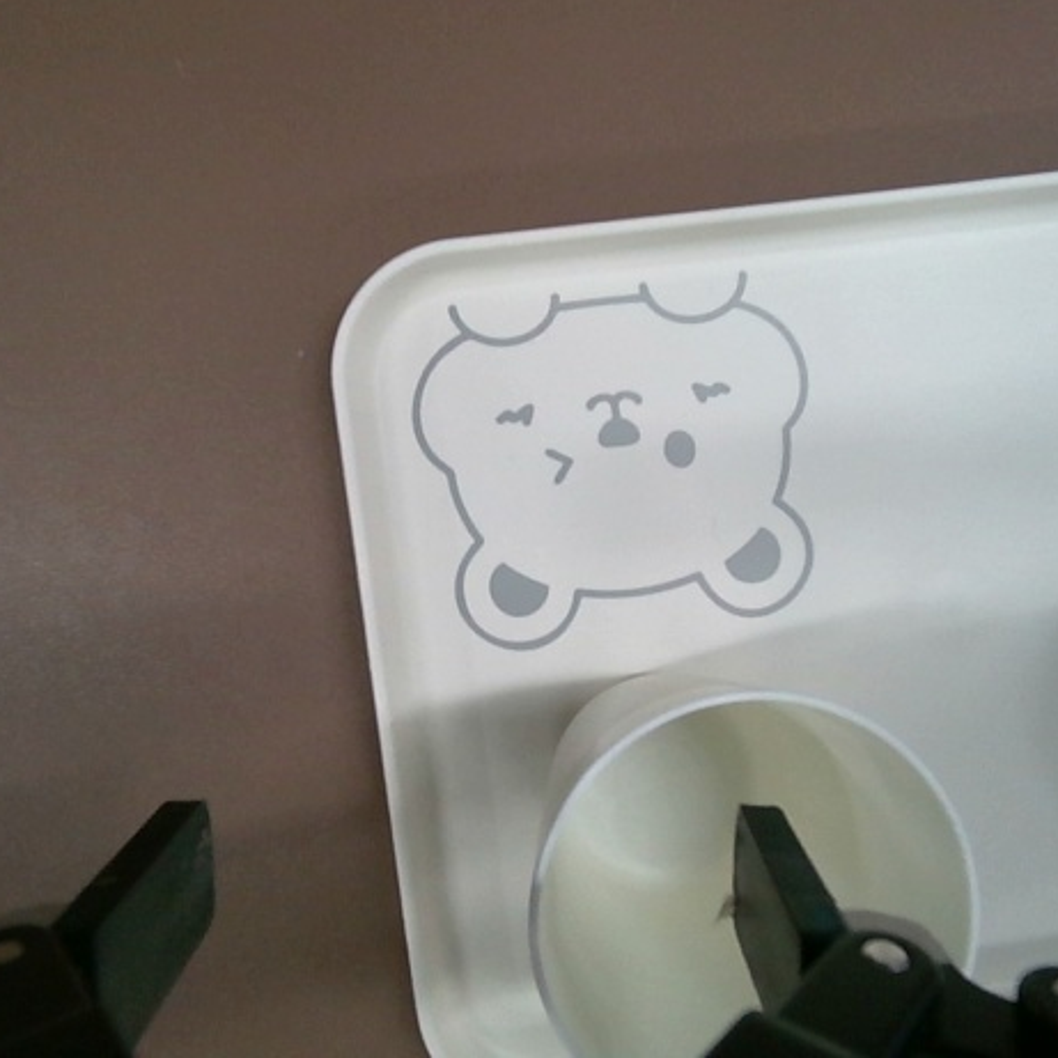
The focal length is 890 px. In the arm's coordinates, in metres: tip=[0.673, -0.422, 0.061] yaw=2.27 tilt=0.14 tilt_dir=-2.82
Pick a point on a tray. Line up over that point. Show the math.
Tray: at (932, 416)
Where the gripper would land: (475, 771)
Offset right in the picture ≈ 0.122 m
Offset up in the picture ≈ 0.091 m
Picture right, in the arm's axes = (cos(yaw), sin(yaw)) = (cos(2.27), sin(2.27)) = (-0.644, 0.765)
Picture up, in the arm's axes = (-sin(yaw), cos(yaw)) = (-0.765, -0.644)
Move = offset right × picture right + offset up × picture up = 0.122 × (-0.644, 0.765) + 0.091 × (-0.765, -0.644) = (-0.148, 0.035) m
Goal = tip + move = (0.673, -0.422) + (-0.148, 0.035) = (0.525, -0.387) m
Distance to move = √((-0.148)² + 0.035²) = 0.152 m
Lined up before the move (within 0.02 m)? 0.152 ≥ 0.02, so no
